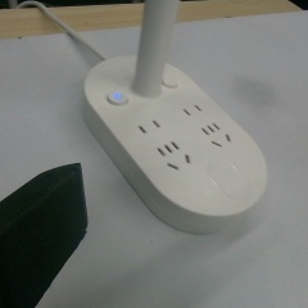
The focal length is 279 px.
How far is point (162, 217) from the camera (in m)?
0.192
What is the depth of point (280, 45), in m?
0.428
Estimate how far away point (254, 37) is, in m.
0.421
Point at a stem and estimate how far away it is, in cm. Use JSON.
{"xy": [151, 44], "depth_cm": 19.4}
